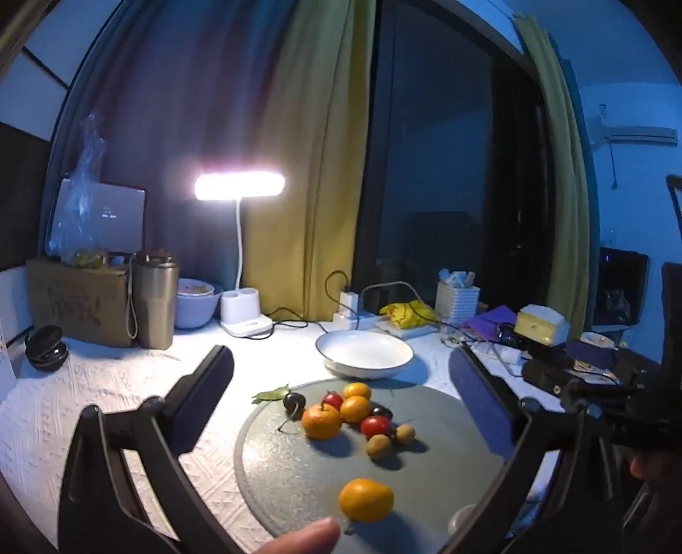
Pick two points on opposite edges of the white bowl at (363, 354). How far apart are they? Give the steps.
Actual size ≈ 16.7 cm
Opposite edges: (316, 347), (409, 362)
Size in pixels = √((409 − 316)² + (362 − 347)²) = 94 px
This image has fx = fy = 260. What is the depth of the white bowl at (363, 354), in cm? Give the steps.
Distance = focal length × actual size / size in pixels = 260 × 16.7 / 94 = 46.2 cm
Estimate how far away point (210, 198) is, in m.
0.38
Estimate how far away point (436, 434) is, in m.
0.26
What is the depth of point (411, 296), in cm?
69.2
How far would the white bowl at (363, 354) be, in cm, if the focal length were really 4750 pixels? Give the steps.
Distance = focal length × actual size / size in pixels = 4750 × 16.7 / 94 = 843.9 cm
